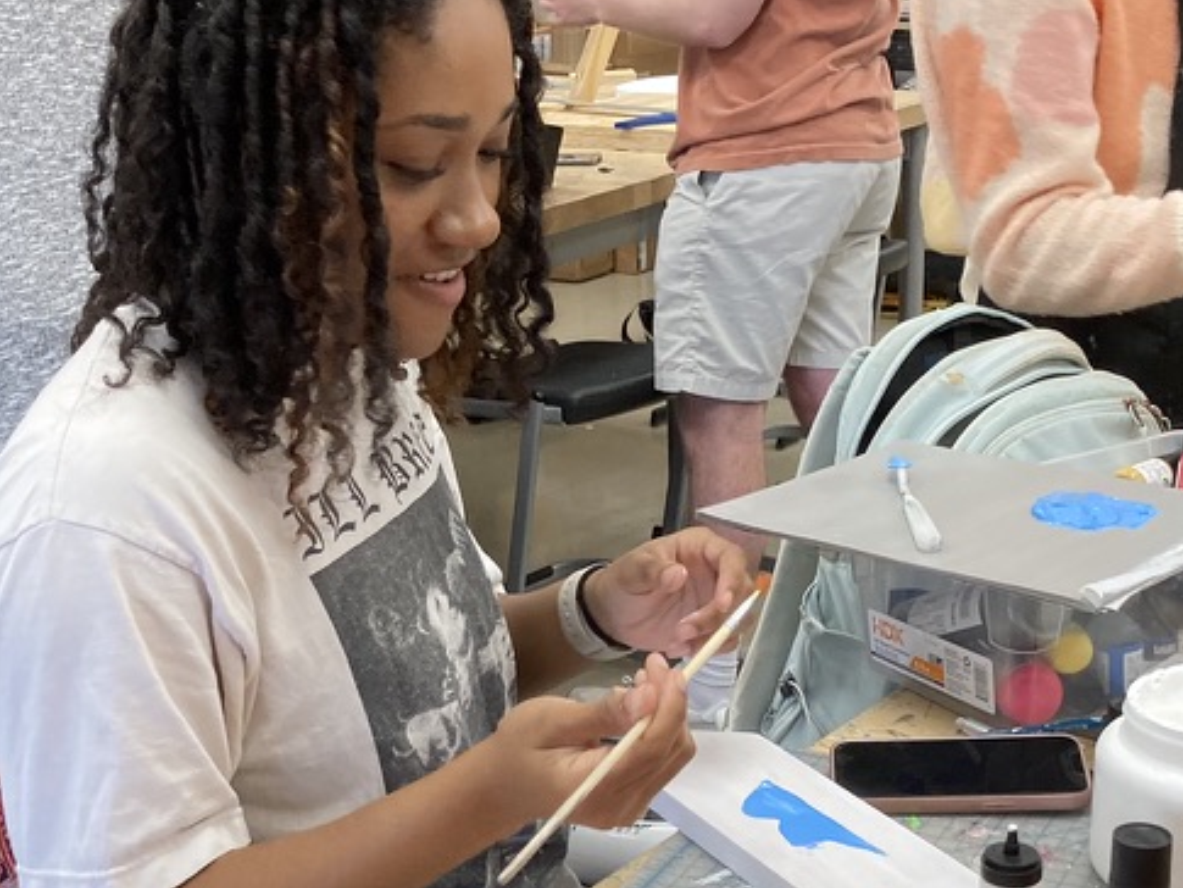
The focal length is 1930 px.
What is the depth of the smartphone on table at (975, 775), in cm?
111.3
